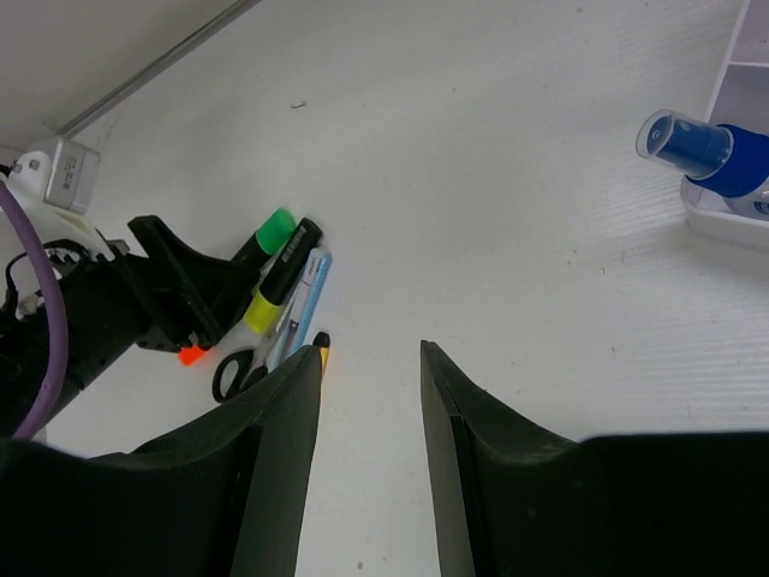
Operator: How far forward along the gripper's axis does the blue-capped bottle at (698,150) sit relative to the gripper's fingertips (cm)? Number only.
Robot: 5.7
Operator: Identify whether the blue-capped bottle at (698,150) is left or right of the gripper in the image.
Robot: right
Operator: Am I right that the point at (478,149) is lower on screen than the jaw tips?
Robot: no
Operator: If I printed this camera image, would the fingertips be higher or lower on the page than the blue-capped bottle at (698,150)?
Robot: lower
